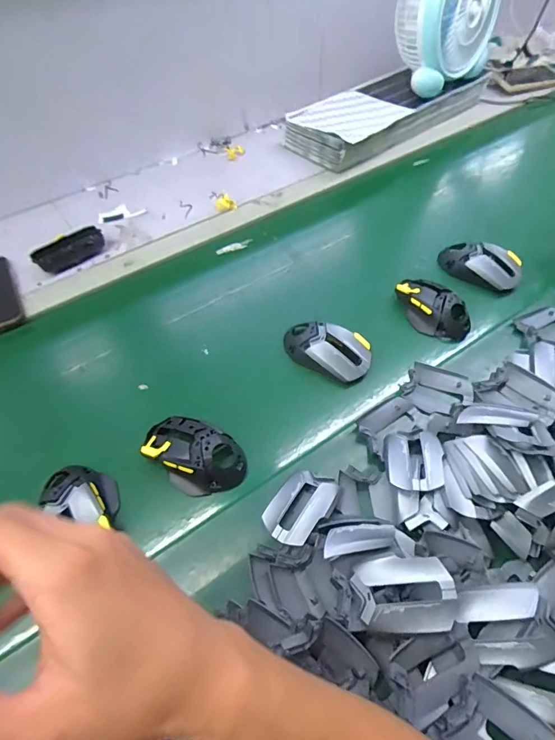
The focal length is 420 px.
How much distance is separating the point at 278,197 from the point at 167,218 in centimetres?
20.0

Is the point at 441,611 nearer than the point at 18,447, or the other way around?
the point at 441,611

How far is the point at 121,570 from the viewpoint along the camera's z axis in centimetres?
17.9

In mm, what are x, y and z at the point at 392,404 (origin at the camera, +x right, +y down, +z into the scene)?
(136, 41, 491)

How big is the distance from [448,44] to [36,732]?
103.1cm

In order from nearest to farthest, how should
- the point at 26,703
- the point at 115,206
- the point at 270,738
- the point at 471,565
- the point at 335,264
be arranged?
the point at 26,703, the point at 270,738, the point at 471,565, the point at 115,206, the point at 335,264

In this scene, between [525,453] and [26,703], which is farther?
[525,453]

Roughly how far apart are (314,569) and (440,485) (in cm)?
14.6

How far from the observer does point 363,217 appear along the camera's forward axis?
0.880 m

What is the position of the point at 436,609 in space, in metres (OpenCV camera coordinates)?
(0.126, 0.191, 0.331)

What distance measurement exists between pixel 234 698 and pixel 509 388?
0.443 metres

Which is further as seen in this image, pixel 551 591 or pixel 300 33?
pixel 300 33

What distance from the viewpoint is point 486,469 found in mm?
411

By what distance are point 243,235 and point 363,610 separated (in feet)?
1.864

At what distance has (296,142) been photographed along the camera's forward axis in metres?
0.827

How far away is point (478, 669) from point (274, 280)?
2.072 ft

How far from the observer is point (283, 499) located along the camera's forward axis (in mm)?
422

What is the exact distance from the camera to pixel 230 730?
17.5cm

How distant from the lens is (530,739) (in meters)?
0.317

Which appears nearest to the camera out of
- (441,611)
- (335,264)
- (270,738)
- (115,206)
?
(270,738)

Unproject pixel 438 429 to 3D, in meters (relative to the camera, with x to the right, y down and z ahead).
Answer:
(0.182, 0.068, 0.473)

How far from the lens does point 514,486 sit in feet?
1.302

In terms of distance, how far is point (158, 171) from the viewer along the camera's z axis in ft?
2.660
